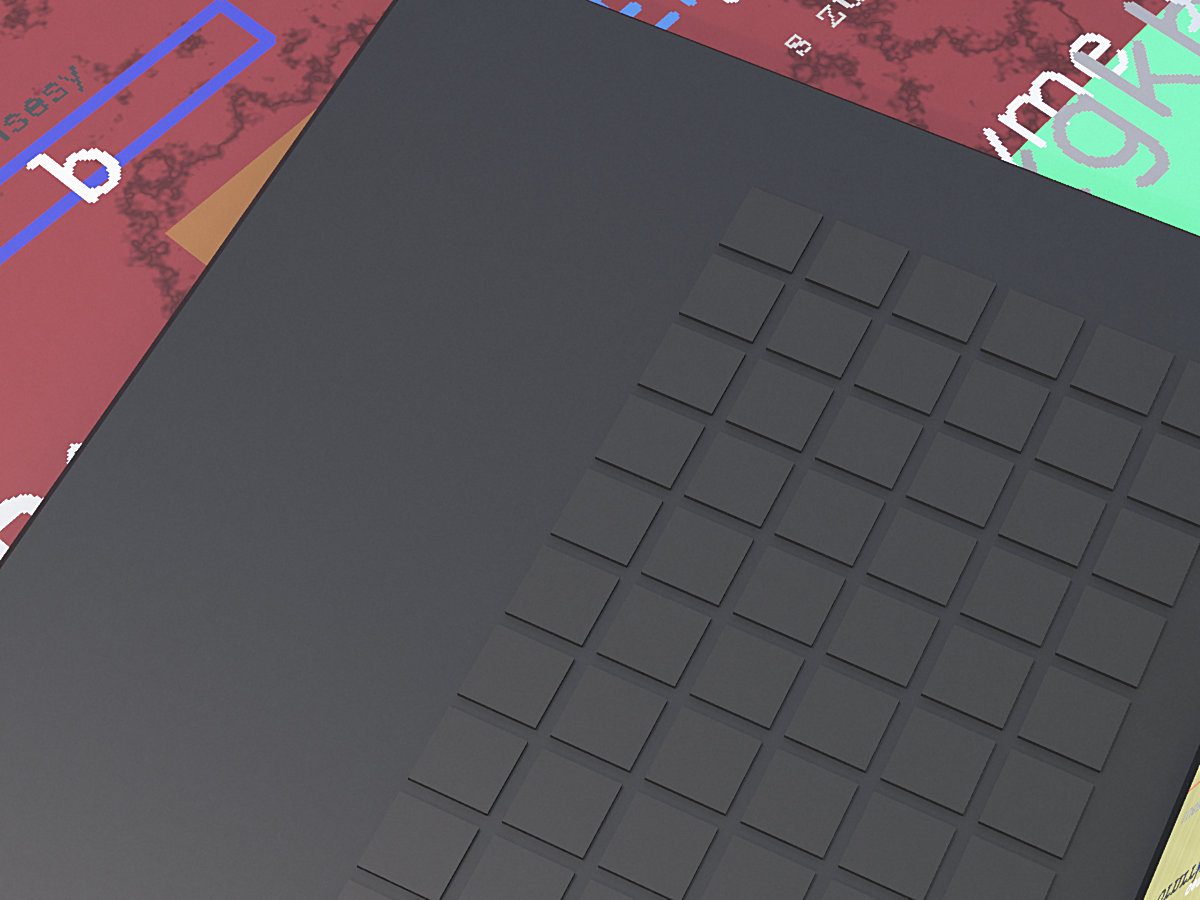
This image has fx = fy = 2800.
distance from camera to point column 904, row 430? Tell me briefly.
Approximately 21.4 inches.
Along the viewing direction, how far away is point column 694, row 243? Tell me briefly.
I'd estimate 22.4 inches.
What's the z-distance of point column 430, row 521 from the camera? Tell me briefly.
21.0 inches from the camera.
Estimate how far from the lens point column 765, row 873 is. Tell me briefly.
Depth: 19.4 inches.
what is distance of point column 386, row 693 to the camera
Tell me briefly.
Depth: 20.2 inches.
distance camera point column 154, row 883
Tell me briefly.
19.4 inches.
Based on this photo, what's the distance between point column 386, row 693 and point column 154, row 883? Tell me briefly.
Best guess: 2.1 inches.
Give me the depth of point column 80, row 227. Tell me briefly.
22.9 inches, roughly.
